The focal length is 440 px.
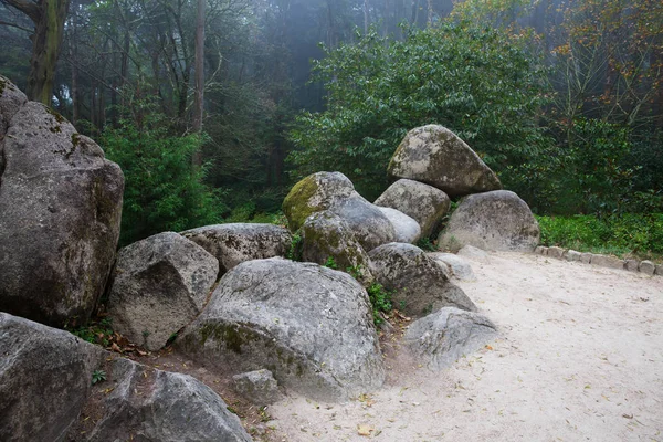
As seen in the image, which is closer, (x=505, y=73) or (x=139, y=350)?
(x=139, y=350)

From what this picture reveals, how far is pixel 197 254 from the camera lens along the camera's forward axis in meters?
4.61

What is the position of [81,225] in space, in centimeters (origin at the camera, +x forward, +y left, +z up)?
(368, 209, -4)

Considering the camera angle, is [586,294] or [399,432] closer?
[399,432]

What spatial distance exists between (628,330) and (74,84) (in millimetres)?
18224

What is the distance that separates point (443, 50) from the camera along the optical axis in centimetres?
1205

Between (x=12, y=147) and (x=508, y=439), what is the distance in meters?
4.53

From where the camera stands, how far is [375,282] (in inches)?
212

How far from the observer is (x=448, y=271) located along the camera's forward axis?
638cm

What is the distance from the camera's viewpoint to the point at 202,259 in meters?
4.64

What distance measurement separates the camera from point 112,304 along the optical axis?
4.25 metres

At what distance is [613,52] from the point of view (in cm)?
1694

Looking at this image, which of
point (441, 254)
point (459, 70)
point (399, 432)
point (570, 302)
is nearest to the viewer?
point (399, 432)

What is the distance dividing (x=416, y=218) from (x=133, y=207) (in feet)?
16.1

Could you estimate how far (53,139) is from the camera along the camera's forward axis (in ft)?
12.8

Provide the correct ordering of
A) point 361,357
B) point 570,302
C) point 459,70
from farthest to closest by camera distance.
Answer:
point 459,70 → point 570,302 → point 361,357

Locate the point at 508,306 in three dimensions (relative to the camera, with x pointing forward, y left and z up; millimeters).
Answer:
(5500, -2209, -1066)

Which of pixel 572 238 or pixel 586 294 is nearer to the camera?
pixel 586 294

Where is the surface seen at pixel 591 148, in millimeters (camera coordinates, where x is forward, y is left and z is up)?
(9961, -5869, 1632)

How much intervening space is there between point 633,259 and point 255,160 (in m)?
15.3

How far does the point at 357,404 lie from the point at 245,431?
3.26ft

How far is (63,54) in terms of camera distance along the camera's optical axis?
15.5 m

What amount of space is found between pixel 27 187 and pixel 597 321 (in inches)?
235
